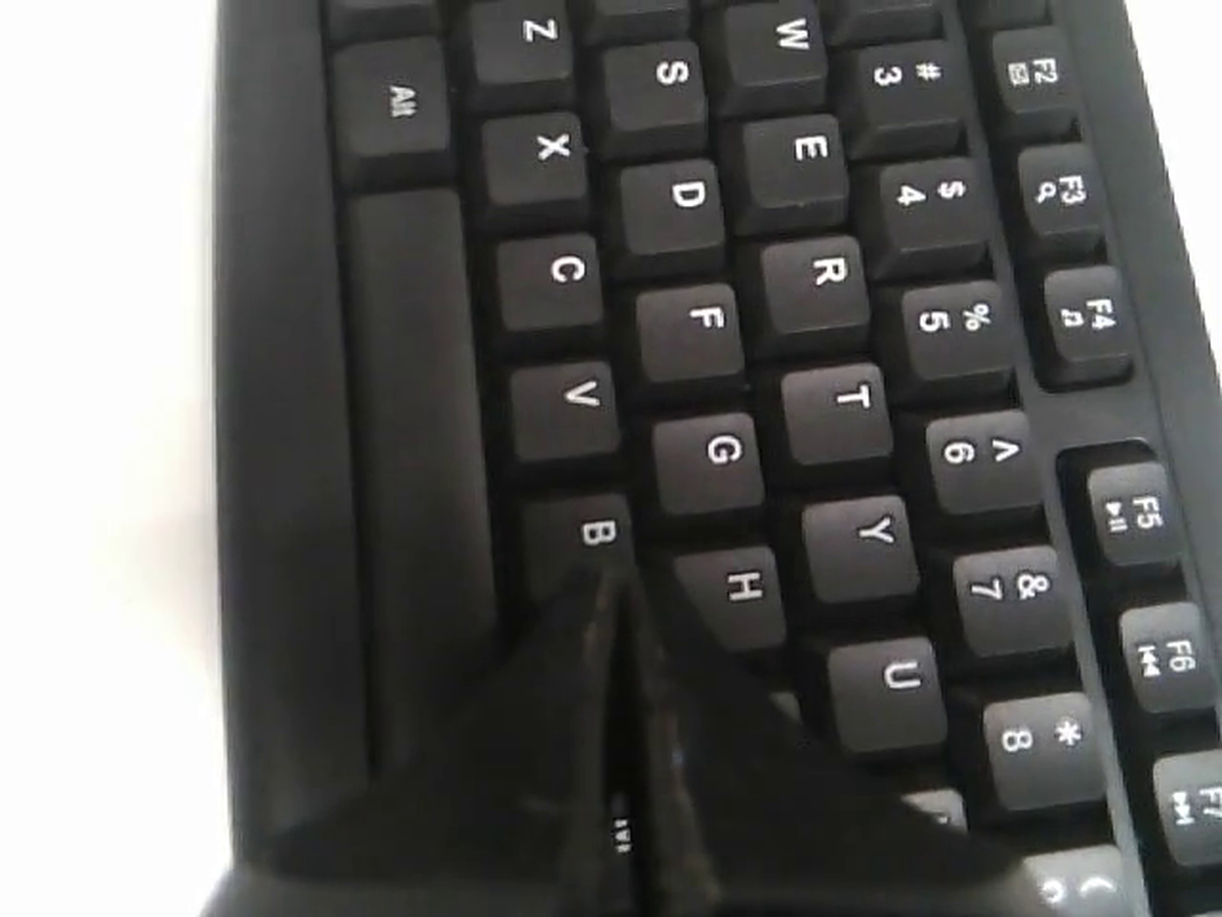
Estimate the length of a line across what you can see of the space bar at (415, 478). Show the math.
True size ≈ 1.7 cm
Opposite edges: (358, 482), (484, 474)
Size in the image = √((484 − 358)² + (482 − 474)²) = 126 px
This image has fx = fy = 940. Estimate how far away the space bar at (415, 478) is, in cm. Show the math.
Distance = focal length × true size / size in the image = 940 × 1.7 / 126 = 12.7 cm
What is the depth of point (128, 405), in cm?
14.5
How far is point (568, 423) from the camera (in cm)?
13.0
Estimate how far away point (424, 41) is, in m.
0.141
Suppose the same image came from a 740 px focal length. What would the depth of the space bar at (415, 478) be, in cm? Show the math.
Distance = focal length × true size / size in the image = 740 × 1.7 / 126 = 10.0 cm
